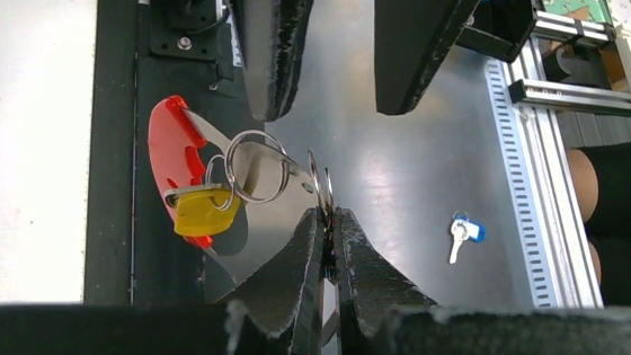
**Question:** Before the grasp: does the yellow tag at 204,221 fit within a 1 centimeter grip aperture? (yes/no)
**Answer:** No.

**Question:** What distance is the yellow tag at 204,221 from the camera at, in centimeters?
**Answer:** 17.9

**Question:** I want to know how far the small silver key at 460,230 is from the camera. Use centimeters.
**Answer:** 59.0

